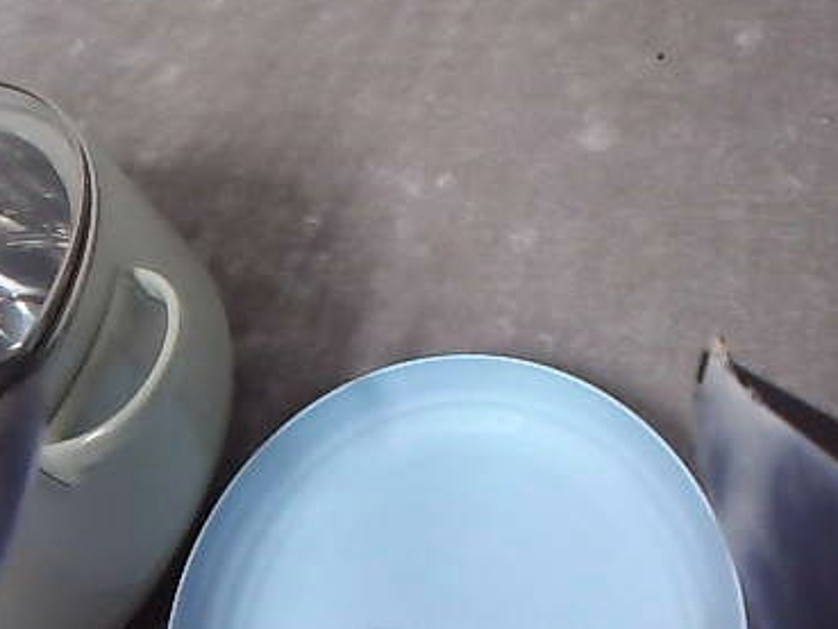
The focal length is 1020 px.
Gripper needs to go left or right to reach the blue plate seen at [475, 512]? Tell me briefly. Hmm, right.
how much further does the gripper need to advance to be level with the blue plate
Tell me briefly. Something like 20.1 centimeters.
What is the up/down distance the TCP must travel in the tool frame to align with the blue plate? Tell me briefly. 18.5 centimeters down in the wrist view.
